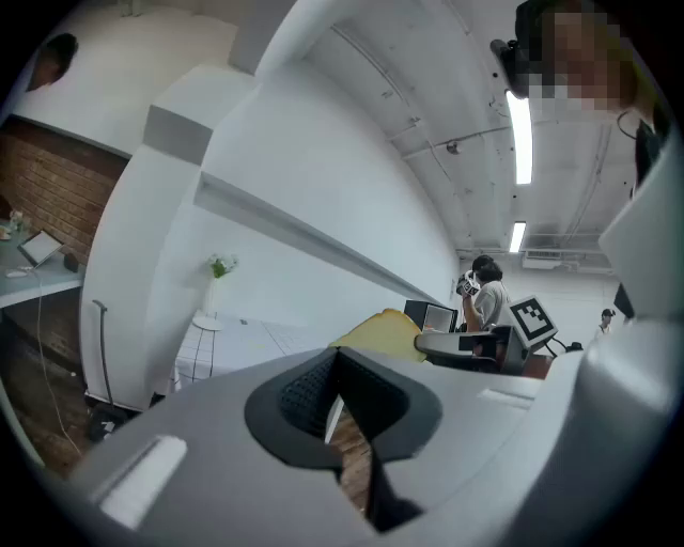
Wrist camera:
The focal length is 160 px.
Operator: Estimate the distance from the camera to the bread at <379, 333>. Report lengths in cm. Number only.
Robot: 23.7
Operator: Estimate the distance from the camera to the plant at <219, 267>. Report lengths in cm. Number only.
Robot: 64.9
Operator: Estimate the distance from the camera to the point at <268, 353>. Report lengths in cm. Number only.
Robot: 58.1
